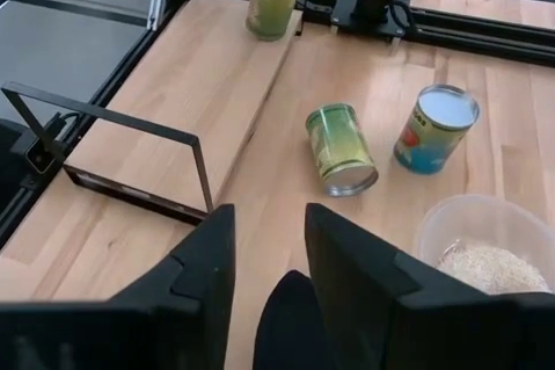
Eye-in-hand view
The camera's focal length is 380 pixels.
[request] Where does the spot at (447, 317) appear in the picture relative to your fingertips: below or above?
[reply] The spot at (447, 317) appears below the fingertips in the picture.
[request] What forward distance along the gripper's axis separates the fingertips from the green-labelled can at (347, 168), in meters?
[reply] 0.299 m from the fingertips.
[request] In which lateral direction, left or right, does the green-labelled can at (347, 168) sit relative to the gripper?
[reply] Going by the photo, right.
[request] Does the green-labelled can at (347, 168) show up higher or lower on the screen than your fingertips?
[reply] In the photo, the green-labelled can at (347, 168) appears higher than the fingertips.
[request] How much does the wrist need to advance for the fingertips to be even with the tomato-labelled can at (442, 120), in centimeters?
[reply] 31.1 cm ahead.
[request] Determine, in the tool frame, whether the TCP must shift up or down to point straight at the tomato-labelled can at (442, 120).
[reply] It's down.
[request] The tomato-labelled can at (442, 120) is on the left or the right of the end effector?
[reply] For the tomato-labelled can at (442, 120), it's right.
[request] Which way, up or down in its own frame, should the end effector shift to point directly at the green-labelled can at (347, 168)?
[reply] You'd move down.
